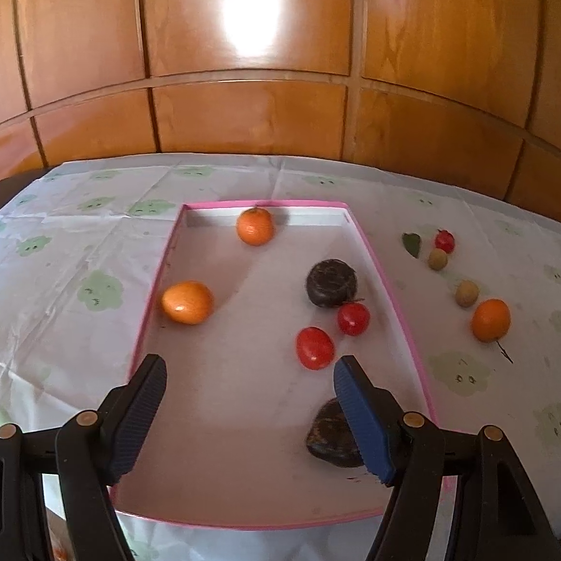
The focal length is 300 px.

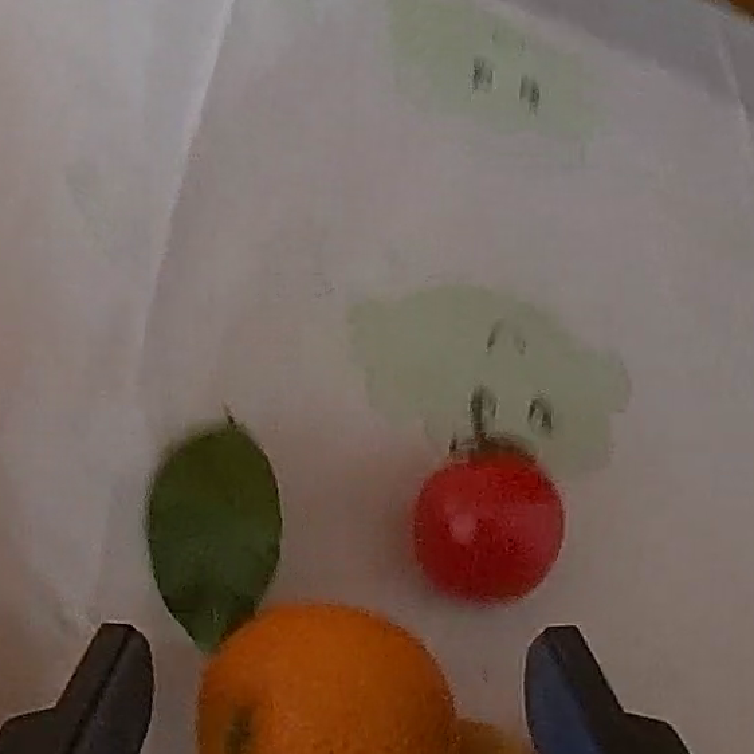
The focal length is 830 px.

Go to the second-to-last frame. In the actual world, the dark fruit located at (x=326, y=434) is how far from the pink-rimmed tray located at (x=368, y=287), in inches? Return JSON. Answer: {"answer_in": 6}
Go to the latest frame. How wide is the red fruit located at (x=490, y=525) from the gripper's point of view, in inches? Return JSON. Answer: {"answer_in": 1}
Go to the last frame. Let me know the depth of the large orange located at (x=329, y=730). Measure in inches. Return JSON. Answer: {"answer_in": 4}
